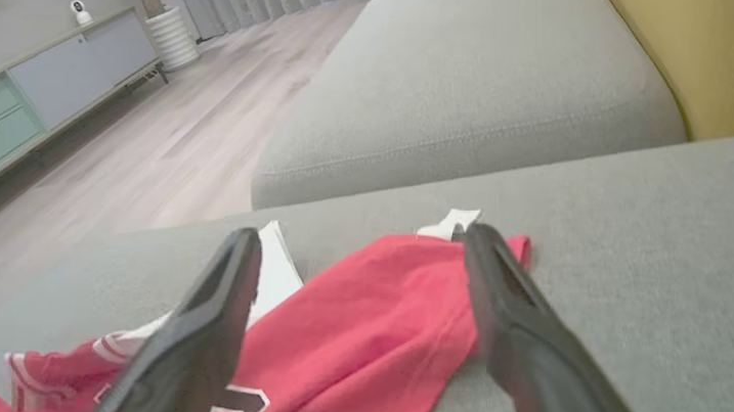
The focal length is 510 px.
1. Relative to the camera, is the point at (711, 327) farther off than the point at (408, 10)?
no
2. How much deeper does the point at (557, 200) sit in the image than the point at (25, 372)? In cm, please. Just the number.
7.0
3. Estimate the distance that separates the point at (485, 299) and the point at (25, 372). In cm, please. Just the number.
32.8
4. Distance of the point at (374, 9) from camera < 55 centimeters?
no
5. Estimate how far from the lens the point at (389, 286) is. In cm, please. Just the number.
31.9
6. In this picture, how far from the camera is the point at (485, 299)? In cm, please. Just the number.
9.2
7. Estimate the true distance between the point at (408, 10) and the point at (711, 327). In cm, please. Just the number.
94.0
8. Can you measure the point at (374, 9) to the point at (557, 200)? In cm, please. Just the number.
103.0
